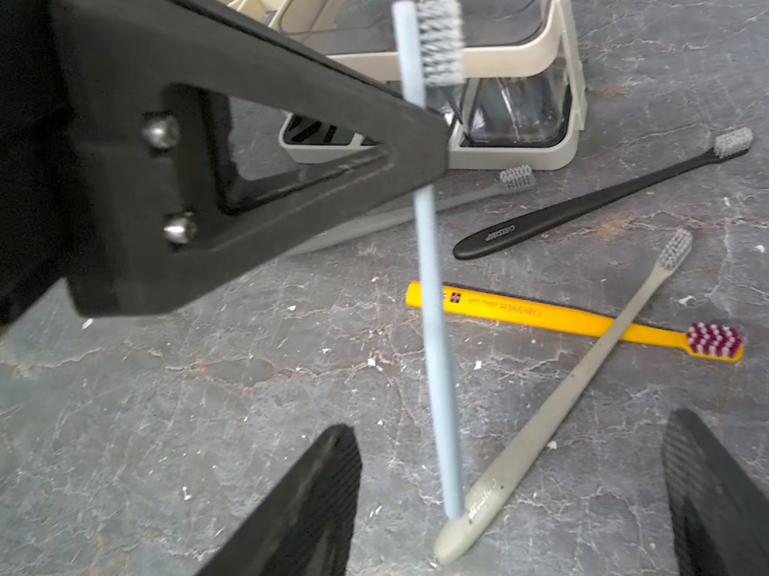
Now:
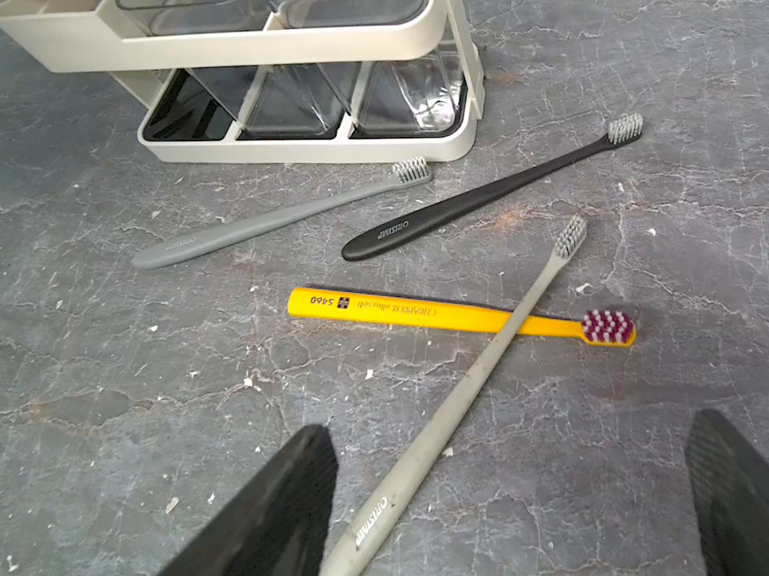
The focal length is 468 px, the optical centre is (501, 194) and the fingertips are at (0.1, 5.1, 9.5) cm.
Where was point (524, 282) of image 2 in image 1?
[626, 290]
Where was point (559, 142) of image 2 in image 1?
[662, 154]
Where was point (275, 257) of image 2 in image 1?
[393, 251]
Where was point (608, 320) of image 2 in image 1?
[714, 333]
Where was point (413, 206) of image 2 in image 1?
[517, 211]
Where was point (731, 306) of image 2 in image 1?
out of view
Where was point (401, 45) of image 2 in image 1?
[521, 63]
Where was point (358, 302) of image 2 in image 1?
[469, 298]
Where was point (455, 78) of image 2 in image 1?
[560, 91]
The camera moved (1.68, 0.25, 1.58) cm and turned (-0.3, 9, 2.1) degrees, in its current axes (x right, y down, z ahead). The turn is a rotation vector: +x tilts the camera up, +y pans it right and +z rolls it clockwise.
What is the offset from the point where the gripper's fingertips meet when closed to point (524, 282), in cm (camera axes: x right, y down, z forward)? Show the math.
In image 1: (626, 290)
Lens distortion: small
Corrected for the turn = (626, 290) rotated by (0.3, -9, -2.1) degrees = (553, 282)
Shift in x = 553 − 524 = 29 px
Pixels from centre = 553 − 501 = 52 px
Depth = (focal length × move right − pixels from centre × move ahead) / shift = (468 × 1.68 − 52 × 1.58) / 29 = (786.24 − 82.16) / 29 = 704.08 / 29 = 24.3 cm
Right of the camera ≈ 1.2 cm
Down from the camera ≈ 4.2 cm
From the fingertips = (right, down, depth) − fingertips = (1.2, 4.2, 24.3) − (0.1, 5.1, 9.5) = (1.1, -0.9, 14.8) cm
Between the fingers? no
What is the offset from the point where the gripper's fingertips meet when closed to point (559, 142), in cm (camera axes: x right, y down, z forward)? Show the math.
In image 1: (662, 154)
Lens distortion: small
Corrected for the turn = (662, 154) rotated by (0.3, -9, -2.1) degrees = (582, 149)
Shift in x = 582 − 559 = 23 px
Pixels from centre = 582 − 501 = 81 px
Depth = (focal length × move right − pixels from centre × move ahead) / shift = (468 × 1.68 − 81 × 1.58) / 23 = (786.24 − 127.98) / 23 = 658.26 / 23 = 28.6 cm
Right of the camera ≈ 3.6 cm
Down from the camera ≈ -3.0 cm
From the fingertips = (right, down, depth) − fingertips = (3.6, -3.0, 28.6) − (0.1, 5.1, 9.5) = (3.5, -8.1, 19.1) cm
Between the fingers? no
